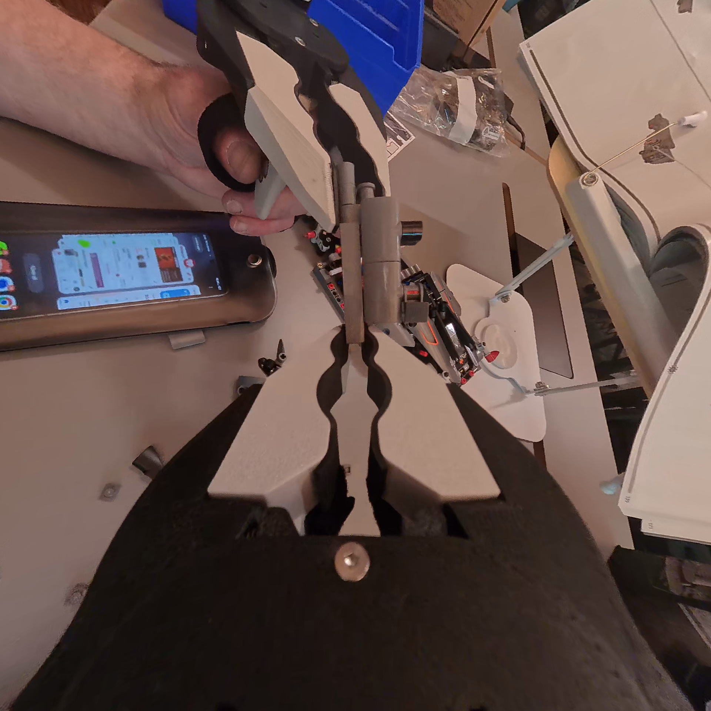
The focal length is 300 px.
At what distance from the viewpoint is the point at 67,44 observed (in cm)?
20.4

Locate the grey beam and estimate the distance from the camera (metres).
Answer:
(354,284), 0.119 metres

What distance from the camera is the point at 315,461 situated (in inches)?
2.76

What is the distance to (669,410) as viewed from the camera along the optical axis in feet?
0.661

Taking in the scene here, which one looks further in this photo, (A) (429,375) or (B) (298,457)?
(A) (429,375)

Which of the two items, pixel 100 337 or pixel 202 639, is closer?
pixel 202 639

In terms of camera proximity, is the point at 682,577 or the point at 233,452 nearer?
the point at 233,452

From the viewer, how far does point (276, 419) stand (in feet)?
0.267

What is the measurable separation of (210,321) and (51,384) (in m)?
0.106

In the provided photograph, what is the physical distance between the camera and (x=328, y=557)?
0.050 metres

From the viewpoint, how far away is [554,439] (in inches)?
15.74

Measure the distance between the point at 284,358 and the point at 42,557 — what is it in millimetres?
189

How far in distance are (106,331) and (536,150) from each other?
34.51 inches

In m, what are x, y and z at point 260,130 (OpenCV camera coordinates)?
(-0.041, -0.095, 0.127)

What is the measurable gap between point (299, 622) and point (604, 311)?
261.7 cm

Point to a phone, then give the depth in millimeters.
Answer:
[115, 269], 221 millimeters

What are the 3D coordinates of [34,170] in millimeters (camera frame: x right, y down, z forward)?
(-249, -143, 232)

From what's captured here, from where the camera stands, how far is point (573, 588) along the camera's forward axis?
50mm

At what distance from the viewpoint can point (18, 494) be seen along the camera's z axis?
175mm
